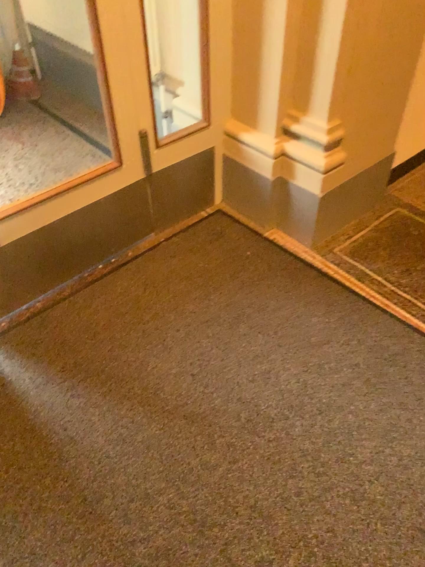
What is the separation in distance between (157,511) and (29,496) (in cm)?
38

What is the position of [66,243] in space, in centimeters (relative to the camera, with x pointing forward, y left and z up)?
(188, 58, 14)

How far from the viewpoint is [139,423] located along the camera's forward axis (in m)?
1.51

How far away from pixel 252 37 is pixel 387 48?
20.0 inches

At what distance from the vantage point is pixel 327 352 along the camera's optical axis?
171 cm

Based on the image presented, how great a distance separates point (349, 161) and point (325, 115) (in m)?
0.30

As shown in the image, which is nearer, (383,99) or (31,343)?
(31,343)

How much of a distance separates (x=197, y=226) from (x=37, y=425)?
1.16 metres

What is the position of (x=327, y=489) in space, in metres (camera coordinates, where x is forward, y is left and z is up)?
(1.35, -0.33, -0.61)

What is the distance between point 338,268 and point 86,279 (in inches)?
42.8

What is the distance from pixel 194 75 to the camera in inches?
86.1

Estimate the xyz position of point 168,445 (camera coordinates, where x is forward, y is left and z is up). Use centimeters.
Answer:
(146, 13, -52)

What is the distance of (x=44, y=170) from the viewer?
2.67 metres

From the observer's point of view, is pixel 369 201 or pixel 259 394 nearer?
pixel 259 394

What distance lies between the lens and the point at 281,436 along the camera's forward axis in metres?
1.47

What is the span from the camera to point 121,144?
1.82 m

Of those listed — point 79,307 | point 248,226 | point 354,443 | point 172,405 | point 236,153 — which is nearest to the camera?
point 354,443

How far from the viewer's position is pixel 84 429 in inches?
58.8

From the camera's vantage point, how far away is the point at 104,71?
1610 millimetres

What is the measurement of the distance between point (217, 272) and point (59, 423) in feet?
2.88

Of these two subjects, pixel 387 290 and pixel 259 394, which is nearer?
pixel 259 394

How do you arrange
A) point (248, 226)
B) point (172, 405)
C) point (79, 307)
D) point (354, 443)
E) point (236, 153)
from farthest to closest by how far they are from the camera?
point (248, 226) > point (236, 153) > point (79, 307) > point (172, 405) > point (354, 443)

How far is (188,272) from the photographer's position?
203 cm
